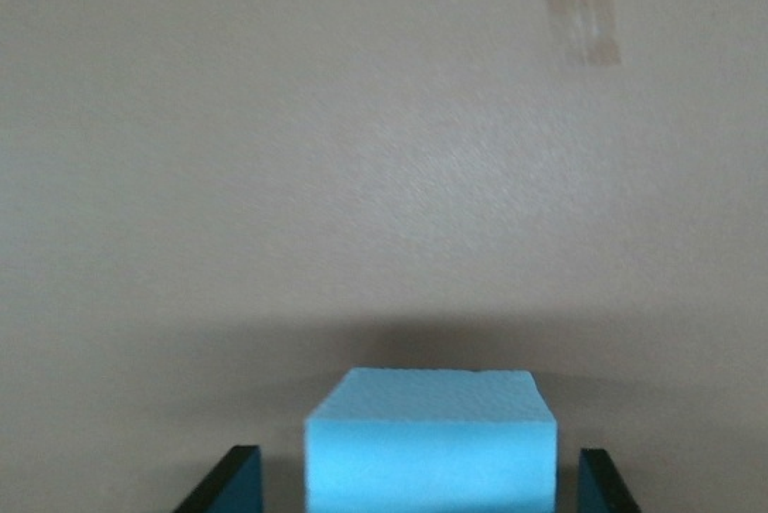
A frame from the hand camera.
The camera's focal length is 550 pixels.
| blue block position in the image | (427, 481) |
